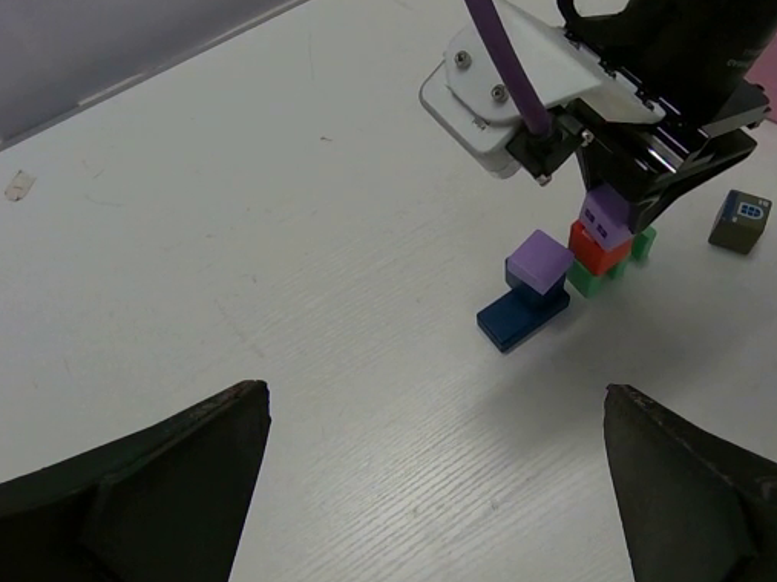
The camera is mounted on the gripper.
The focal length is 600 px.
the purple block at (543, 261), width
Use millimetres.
Somewhere near 31 millimetres.
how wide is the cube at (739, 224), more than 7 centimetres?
no
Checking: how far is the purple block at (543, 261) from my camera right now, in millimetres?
372 millimetres.
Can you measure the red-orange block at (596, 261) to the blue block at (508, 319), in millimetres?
Looks like 70 millimetres.
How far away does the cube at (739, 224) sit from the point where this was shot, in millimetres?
The camera is 408 millimetres from the cube at (739, 224).
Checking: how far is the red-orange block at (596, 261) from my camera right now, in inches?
Around 15.0 inches.
